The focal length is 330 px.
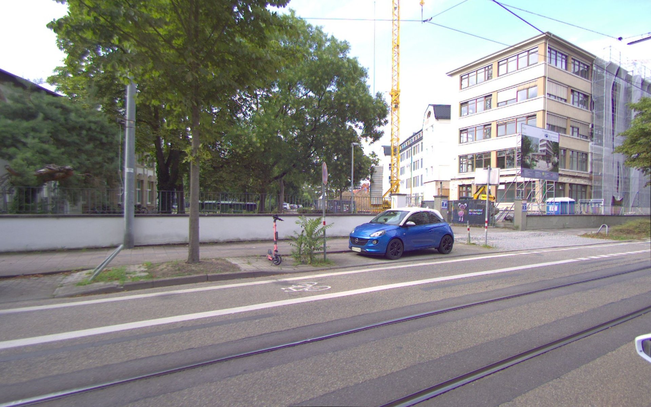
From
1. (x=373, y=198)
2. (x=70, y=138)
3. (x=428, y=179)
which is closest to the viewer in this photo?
(x=70, y=138)

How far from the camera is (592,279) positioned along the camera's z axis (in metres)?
6.86

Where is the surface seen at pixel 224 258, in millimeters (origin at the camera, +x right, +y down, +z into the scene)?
(-2563, 1253, 8241)

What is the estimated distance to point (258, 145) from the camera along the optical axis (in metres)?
18.3

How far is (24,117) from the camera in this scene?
1369 centimetres

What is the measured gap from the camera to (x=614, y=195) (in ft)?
154

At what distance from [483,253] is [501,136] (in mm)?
38716

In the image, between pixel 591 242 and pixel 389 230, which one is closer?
pixel 389 230

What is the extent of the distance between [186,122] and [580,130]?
53.6 m

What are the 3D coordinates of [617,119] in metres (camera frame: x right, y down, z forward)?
(40.86, -11.74, 47.08)

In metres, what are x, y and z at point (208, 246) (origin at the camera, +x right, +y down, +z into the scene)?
(-3.78, 1.24, 10.58)

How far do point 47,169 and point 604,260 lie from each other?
57.9 ft

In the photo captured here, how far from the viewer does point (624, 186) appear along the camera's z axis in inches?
1847

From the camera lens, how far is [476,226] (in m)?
22.1

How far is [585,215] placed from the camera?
26.5 meters

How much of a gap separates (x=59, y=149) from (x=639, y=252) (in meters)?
21.7

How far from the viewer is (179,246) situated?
1062cm

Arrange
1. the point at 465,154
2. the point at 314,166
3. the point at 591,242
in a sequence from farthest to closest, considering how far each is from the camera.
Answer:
the point at 465,154, the point at 314,166, the point at 591,242

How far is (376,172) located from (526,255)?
1401 inches

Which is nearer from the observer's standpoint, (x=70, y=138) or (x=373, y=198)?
(x=70, y=138)

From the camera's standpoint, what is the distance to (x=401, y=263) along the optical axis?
28.8 feet

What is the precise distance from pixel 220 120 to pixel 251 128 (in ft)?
33.4

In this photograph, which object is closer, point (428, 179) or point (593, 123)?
point (593, 123)
